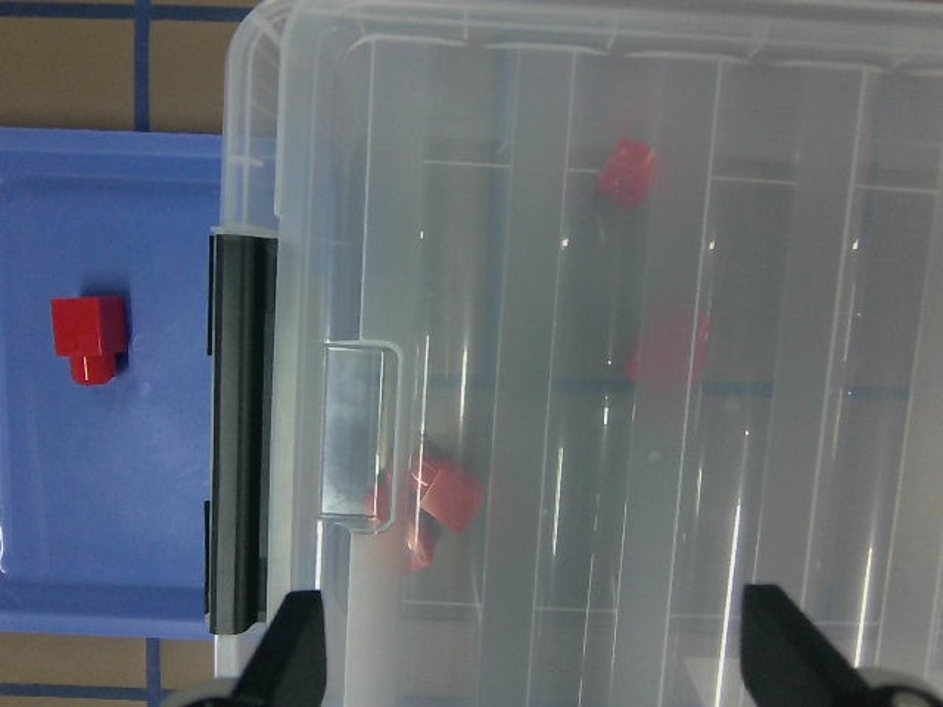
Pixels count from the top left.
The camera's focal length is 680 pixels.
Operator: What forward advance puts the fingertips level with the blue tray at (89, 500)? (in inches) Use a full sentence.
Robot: Along the gripper's pointing direction, the blue tray at (89, 500) lies ahead of the fingertips by 12.1 in.
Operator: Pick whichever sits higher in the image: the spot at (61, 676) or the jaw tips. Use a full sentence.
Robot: In the image, the jaw tips appear higher than the spot at (61, 676).
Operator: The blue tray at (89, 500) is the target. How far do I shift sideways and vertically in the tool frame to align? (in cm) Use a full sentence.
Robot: Aligning the claw with the blue tray at (89, 500) in the tool frame takes 28.5 cm to the left and 7.9 cm down.
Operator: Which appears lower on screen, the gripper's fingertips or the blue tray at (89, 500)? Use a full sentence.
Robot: The gripper's fingertips are lower in the photo.
